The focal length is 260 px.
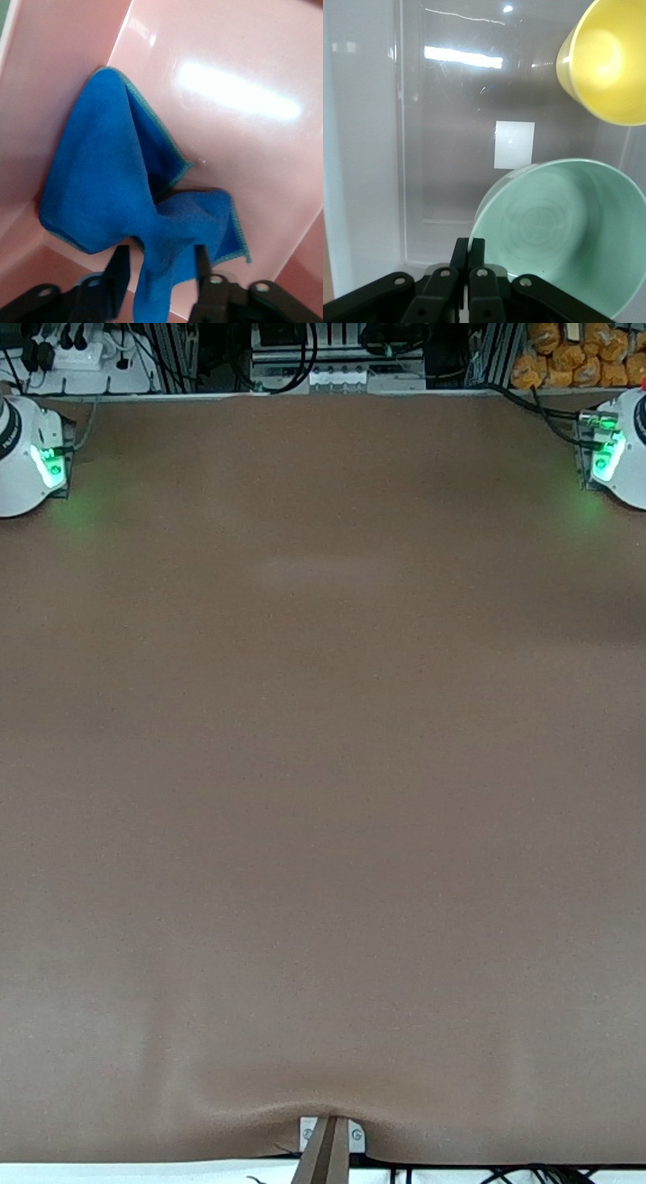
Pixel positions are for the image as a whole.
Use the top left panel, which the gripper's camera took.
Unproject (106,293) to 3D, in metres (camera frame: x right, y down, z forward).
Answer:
(-0.023, 0.056, 0.112)

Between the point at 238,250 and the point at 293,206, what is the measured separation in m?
0.06

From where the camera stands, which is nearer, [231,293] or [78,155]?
[231,293]

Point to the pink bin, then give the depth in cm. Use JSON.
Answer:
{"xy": [265, 167], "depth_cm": 21.7}

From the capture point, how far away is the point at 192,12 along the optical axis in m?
0.20

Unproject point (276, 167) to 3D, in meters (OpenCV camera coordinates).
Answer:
(0.098, 0.005, 0.215)

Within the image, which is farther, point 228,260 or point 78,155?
point 228,260

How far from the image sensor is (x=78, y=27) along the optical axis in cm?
17.6

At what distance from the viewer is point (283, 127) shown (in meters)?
0.21

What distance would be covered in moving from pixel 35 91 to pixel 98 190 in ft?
0.24

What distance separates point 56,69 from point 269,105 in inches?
6.35

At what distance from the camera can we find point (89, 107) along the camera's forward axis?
7.84 inches

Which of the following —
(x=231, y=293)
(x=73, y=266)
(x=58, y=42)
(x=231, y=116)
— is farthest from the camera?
(x=73, y=266)

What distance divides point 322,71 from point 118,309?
216 mm

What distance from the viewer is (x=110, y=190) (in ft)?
0.55

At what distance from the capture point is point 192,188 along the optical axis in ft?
0.77

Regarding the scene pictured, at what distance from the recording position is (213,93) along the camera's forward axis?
0.21 metres

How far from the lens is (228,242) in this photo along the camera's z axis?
228 mm
